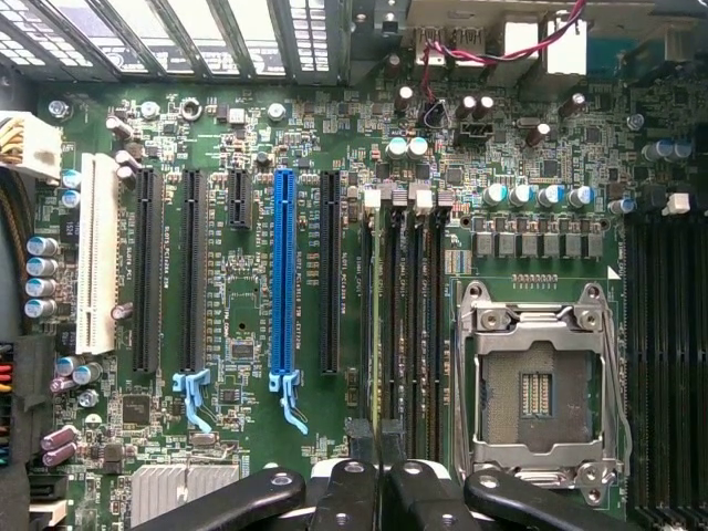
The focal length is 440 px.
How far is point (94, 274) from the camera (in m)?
0.188
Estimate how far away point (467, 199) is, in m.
0.208
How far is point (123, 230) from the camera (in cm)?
20.1
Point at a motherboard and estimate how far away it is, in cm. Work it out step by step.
Location: (293, 279)
Endpoints: (29, 308), (626, 295)
Size in pixels = √((626 − 29)² + (308 − 295)²) = 597 px
Real size ≈ 27.7 cm
Depth = focal length × real size ÷ size in pixels = 440 × 27.7 ÷ 597 = 20.4 cm
